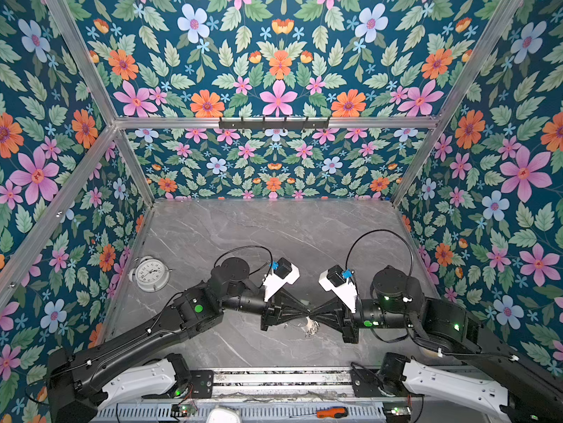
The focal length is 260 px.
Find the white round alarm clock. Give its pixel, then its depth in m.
(150, 274), 0.942 m
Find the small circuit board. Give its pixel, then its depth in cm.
(175, 408), 72.7 cm
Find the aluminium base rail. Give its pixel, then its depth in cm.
(252, 383), 76.9 cm
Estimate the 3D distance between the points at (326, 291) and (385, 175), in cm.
85.3
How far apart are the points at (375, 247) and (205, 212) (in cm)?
75.8
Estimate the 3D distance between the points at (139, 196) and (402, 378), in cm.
118.7
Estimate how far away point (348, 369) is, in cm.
79.3
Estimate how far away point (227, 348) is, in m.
0.825
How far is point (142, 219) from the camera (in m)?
1.221
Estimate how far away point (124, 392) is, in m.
0.511
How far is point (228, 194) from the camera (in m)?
1.243
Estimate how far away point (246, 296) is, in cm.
54.1
